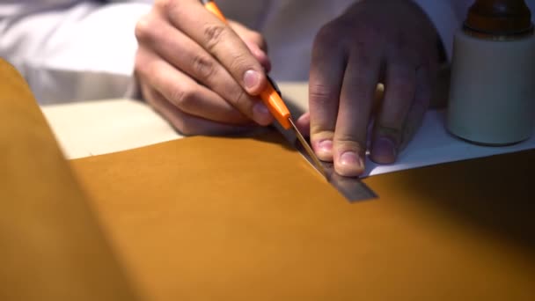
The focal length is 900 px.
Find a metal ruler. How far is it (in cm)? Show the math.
Pixel: (341, 181)
Edges: (293, 143), (370, 199)
Apparent span = √((370 − 293)² + (199 − 143)²) = 95 px
Real span ≈ 5.5 cm
Distance from the camera = focal length × real span ÷ apparent span = 900 × 5.5 ÷ 95 = 52.1 cm
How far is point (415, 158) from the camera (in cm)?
56.1
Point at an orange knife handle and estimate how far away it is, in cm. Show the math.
Pixel: (275, 106)
Edges: (266, 88), (289, 128)
Apparent span = √((289 − 266)² + (128 − 88)²) = 46 px
Real span ≈ 2.9 cm
Distance from the camera = focal length × real span ÷ apparent span = 900 × 2.9 ÷ 46 = 56.7 cm
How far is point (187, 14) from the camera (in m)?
0.62
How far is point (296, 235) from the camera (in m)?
0.48
